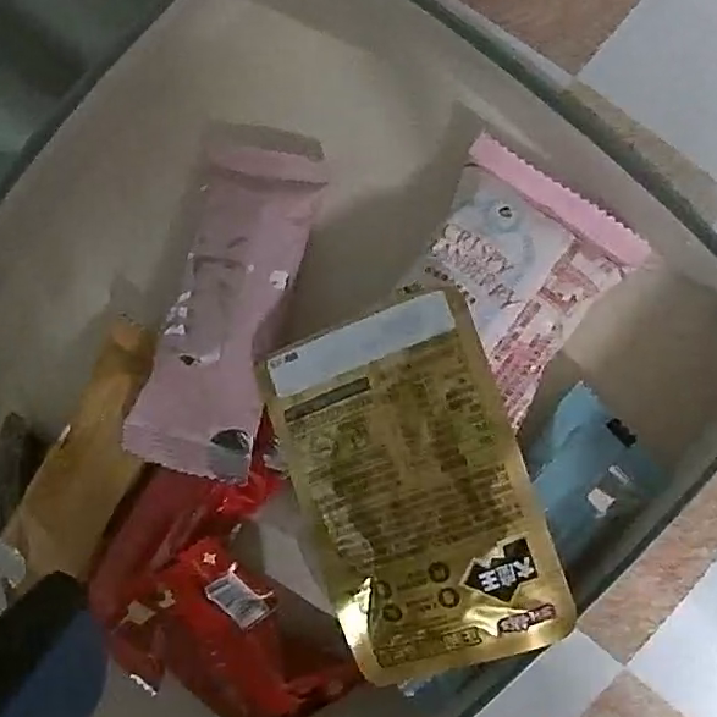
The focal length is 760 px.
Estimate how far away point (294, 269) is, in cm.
22.5
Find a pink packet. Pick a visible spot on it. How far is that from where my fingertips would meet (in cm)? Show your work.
Where the fingertips would meet: at (419, 599), depth ≈ 12.9 cm
Pink packet: at (193, 420), depth ≈ 21.0 cm
Forward = object depth - fingertip depth = 21.0 - 12.9 = 8.1 cm
Right of the fingertips ≈ -6.4 cm
Down from the fingertips ≈ -2.8 cm
Total distance = sqrt(forward^2 + right^2 + down^2) = sqrt(8.1^2 + (-6.4)^2 + (-2.8)^2) = 10.7 cm
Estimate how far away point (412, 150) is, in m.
0.224
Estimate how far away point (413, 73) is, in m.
0.225
